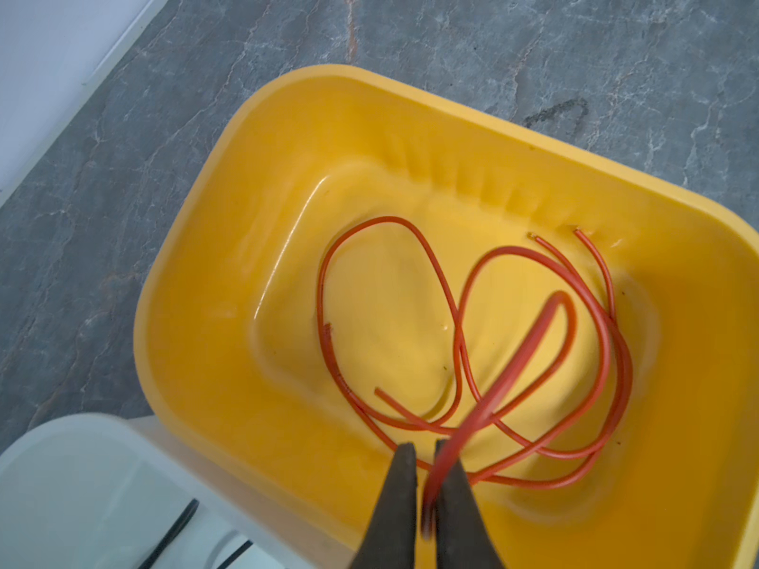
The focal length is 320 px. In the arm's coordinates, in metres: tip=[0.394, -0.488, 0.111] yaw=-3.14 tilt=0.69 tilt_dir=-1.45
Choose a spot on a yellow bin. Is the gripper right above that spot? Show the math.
Yellow bin: pixel (253, 197)
Going straight down, the gripper lands at: (431, 413)
Error right in the image ≈ -0.089 m
Error up in the image ≈ 0.105 m
Image right, in the arm's axes = (cos(yaw), sin(yaw)) = (cos(-3.14), sin(-3.14)) = (-1.000, -0.002)
Image up, in the arm's axes = (-sin(yaw), cos(yaw)) = (0.002, -1.000)
Move = error right × image right + error up × image up = -0.089 × (-1.000, -0.002) + 0.105 × (0.002, -1.000) = (0.089, -0.105) m
New position = tip + move = (0.394, -0.488) + (0.089, -0.105) = (0.483, -0.593) m
Length of the move = √(0.089² + (-0.105)²) = 0.138 m
Lined up (within 0.02 m)? 0.138 ≥ 0.02, so no
